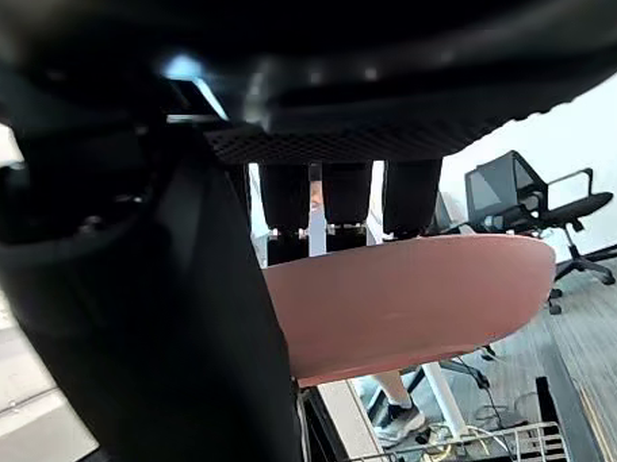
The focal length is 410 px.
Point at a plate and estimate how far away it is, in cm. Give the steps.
Location: (420, 301)
Endpoints: (405, 241), (428, 362)
Apparent size = sqrt((428 - 405)**2 + (362 - 241)**2) = 123 px
True size ~ 3.1 cm
Distance from the camera = focal length * true size / apparent size = 410 * 3.1 / 123 = 10.3 cm
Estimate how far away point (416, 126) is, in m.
0.064
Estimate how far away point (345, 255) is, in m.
0.095
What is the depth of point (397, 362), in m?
0.103
